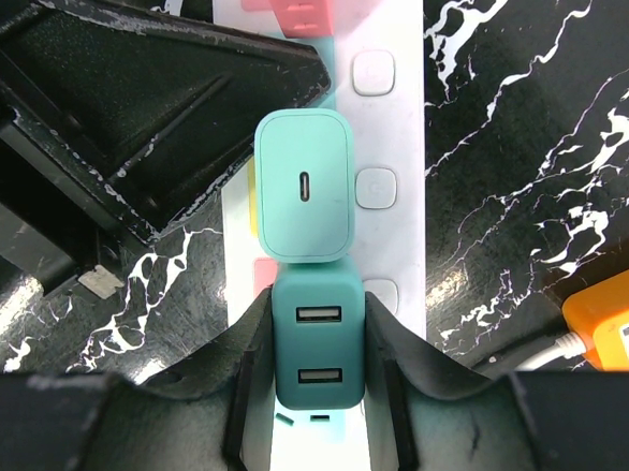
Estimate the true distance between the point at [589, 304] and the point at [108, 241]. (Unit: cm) roughly 24.8 cm
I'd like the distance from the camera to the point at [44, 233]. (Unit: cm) It's 10.0 cm away.
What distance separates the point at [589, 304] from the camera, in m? I'd say 0.235 m.
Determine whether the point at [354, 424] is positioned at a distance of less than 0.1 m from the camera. no
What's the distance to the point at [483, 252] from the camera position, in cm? That's 24.0 cm.
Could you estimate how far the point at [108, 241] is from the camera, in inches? I'd estimate 4.7 in.
